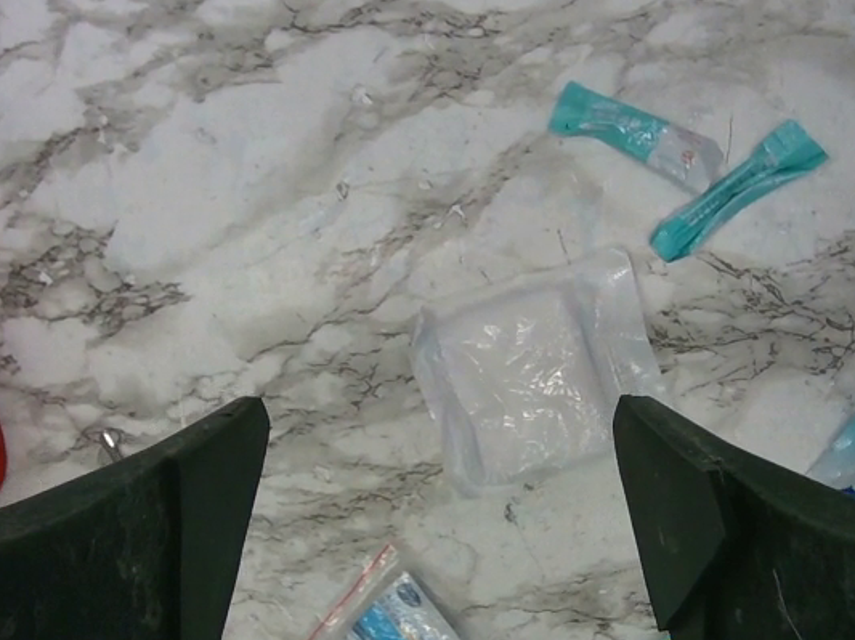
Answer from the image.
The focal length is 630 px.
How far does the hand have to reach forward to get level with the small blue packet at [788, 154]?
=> 138 millimetres
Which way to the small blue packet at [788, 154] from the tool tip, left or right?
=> Right
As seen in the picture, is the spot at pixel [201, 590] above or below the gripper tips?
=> Below
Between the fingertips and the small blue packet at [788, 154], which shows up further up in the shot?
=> The small blue packet at [788, 154]
